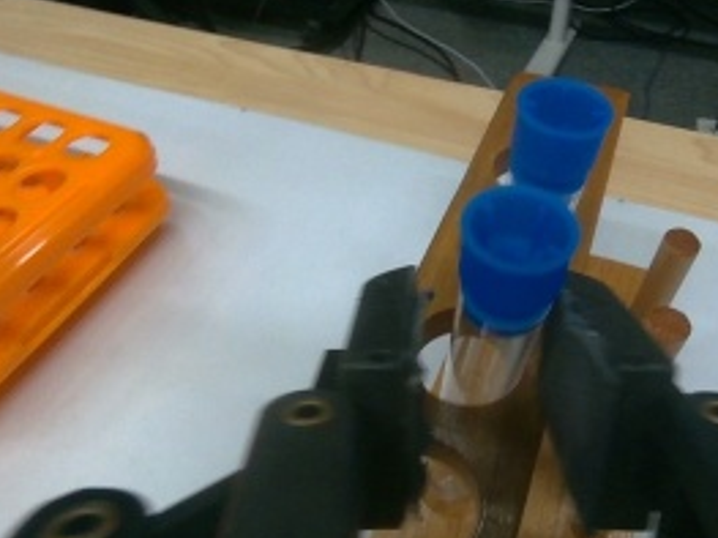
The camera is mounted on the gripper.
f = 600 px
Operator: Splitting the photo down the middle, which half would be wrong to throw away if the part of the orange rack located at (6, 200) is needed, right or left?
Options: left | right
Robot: left
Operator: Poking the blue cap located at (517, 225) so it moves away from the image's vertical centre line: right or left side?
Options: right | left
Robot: left
